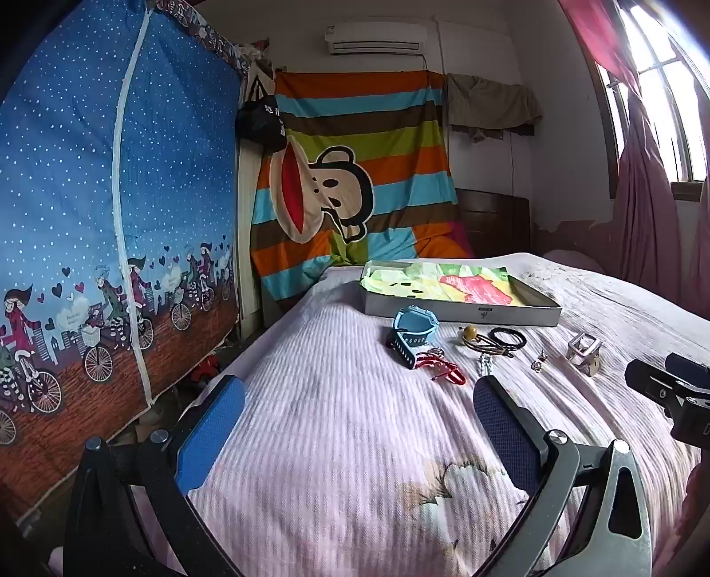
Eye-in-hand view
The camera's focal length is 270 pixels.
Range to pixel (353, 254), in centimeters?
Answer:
Looks like 149.1 cm.
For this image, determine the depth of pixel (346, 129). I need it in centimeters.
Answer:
157.4 cm from the camera.
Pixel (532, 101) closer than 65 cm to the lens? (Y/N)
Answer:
N.
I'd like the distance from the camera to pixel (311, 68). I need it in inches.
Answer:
58.2 in from the camera.
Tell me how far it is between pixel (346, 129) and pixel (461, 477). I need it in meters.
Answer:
They're about 1.908 m apart.
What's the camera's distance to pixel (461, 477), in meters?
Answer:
It's about 0.141 m away.
